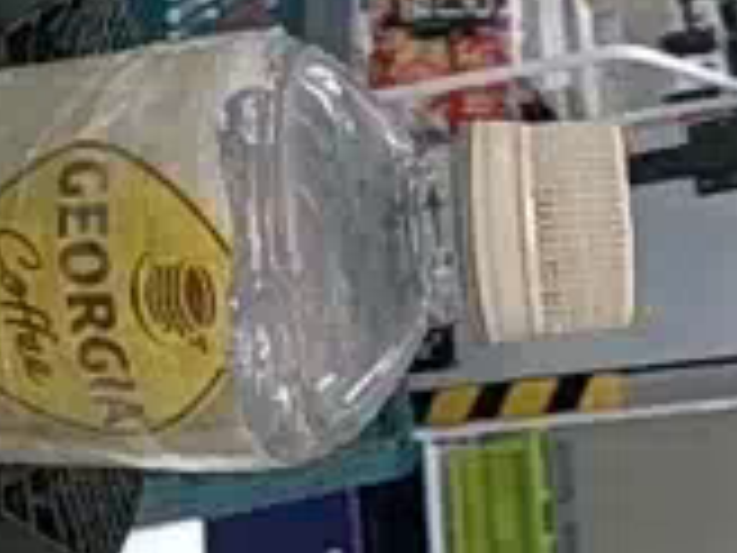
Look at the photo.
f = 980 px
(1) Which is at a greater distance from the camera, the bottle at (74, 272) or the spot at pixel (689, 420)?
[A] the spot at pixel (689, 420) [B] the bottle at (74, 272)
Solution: A
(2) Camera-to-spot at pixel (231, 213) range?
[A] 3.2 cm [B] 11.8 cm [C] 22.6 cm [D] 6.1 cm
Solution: B
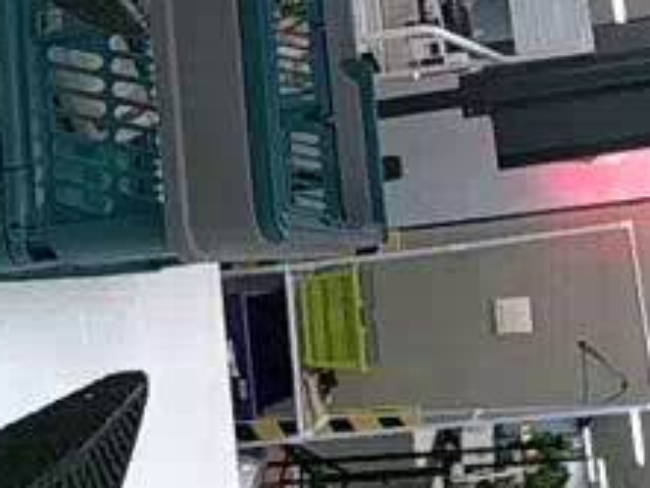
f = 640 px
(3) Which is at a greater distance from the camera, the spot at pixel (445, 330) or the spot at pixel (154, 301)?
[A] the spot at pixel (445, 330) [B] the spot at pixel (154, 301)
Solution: A
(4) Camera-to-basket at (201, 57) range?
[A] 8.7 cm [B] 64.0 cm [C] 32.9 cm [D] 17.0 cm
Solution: C
